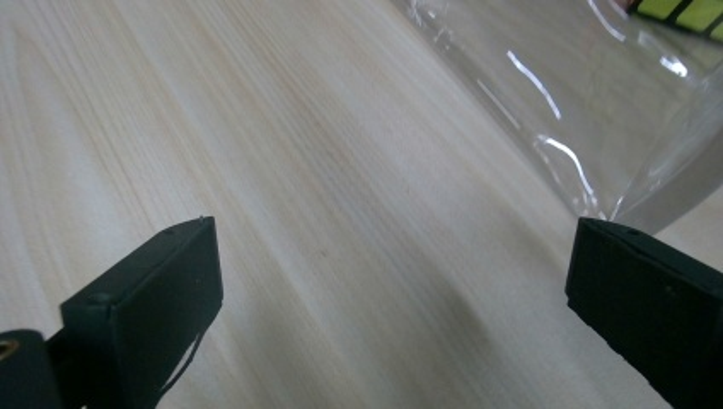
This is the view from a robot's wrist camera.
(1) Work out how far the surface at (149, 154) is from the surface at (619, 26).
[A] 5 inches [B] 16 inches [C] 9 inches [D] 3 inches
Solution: [C] 9 inches
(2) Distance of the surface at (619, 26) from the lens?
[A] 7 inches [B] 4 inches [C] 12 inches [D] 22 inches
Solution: [A] 7 inches
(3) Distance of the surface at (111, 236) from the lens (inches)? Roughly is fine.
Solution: 5 inches
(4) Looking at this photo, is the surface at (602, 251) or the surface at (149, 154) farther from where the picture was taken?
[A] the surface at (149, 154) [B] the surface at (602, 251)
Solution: [A] the surface at (149, 154)
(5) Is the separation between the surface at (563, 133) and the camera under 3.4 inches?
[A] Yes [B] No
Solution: [B] No
